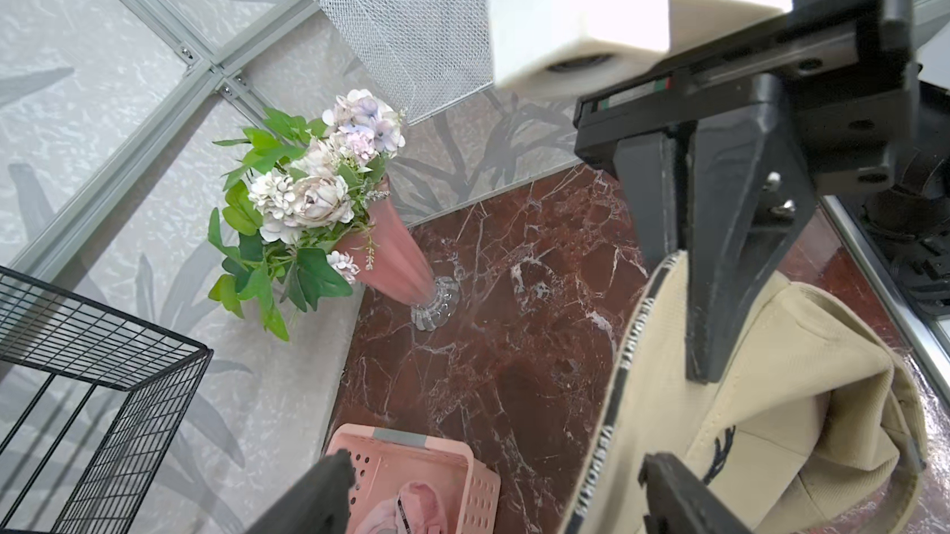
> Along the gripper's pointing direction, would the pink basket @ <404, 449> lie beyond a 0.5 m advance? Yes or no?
No.
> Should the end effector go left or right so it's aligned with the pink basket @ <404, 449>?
Left.
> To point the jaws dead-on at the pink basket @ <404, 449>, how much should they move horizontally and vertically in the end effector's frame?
0.109 m to the left / 0.313 m down.
